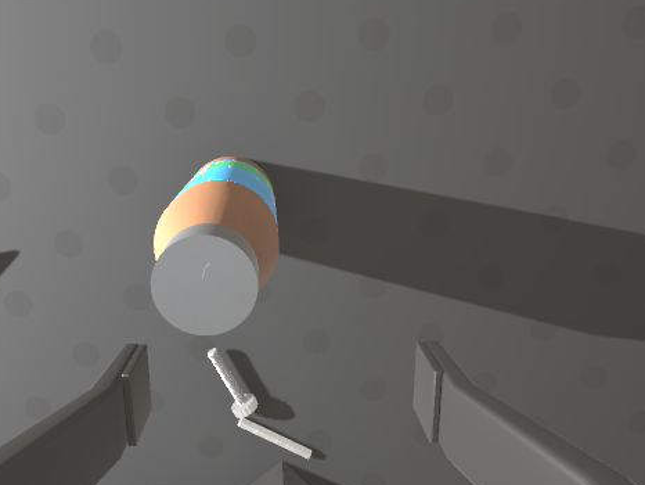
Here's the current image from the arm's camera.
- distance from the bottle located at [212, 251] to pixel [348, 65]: 5.7 in
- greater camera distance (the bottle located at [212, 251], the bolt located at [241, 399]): The bolt
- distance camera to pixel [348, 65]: 9.6 in
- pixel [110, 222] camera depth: 9.9 in
